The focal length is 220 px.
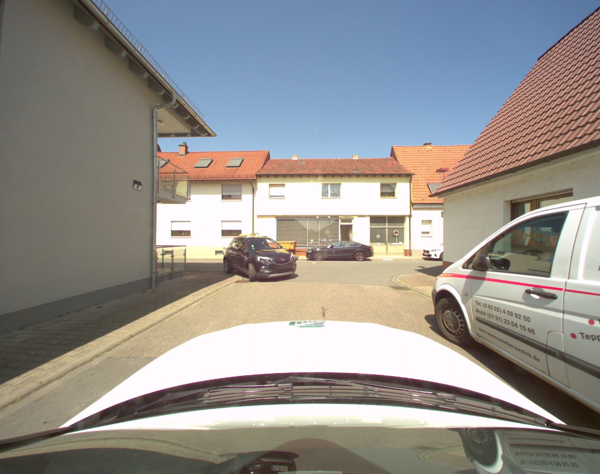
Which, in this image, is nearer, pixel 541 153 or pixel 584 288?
pixel 584 288

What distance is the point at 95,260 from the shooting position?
498cm

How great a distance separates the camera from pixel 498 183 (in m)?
6.04

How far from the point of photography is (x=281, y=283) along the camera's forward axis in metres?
7.60

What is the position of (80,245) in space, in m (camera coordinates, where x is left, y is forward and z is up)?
(4.66, 4.69, -0.21)

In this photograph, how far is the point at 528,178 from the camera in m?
5.20

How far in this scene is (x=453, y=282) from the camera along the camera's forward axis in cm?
322

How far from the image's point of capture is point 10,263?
3583 mm

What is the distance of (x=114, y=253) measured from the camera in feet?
17.9

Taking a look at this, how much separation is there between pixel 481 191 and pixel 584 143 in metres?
2.99

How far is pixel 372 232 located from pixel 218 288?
14305 millimetres

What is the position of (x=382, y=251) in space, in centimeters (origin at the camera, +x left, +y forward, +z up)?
(-642, 1832, -124)

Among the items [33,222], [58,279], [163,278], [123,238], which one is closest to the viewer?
[33,222]

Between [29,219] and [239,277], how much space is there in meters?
6.02

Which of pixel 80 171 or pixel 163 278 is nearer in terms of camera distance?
pixel 80 171

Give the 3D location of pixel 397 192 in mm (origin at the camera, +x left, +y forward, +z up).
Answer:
(-7466, 17894, 3372)

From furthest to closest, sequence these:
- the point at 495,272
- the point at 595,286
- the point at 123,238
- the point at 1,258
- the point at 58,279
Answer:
1. the point at 123,238
2. the point at 58,279
3. the point at 1,258
4. the point at 495,272
5. the point at 595,286

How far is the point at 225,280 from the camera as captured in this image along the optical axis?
8.37 meters

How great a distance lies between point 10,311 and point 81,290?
3.62 feet

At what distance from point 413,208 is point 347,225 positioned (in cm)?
530

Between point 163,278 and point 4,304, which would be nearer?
point 4,304

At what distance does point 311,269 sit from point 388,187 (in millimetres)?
11520

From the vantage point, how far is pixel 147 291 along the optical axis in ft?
20.8
